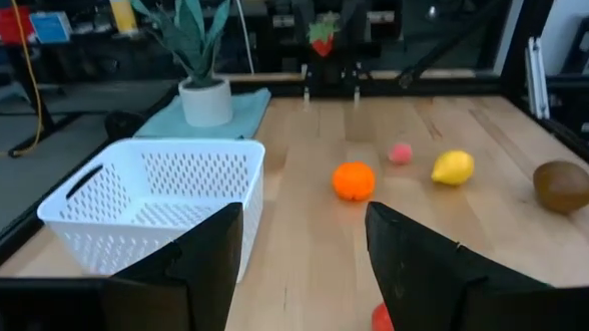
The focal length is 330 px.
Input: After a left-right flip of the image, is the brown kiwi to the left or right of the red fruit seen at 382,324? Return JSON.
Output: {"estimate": "left"}
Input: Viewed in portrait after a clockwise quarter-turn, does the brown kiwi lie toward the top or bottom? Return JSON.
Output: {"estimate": "bottom"}
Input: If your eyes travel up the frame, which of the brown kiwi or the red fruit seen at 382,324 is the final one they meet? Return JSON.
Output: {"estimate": "the brown kiwi"}
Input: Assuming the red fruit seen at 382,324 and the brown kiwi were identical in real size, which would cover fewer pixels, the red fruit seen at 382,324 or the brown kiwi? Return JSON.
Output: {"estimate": "the brown kiwi"}
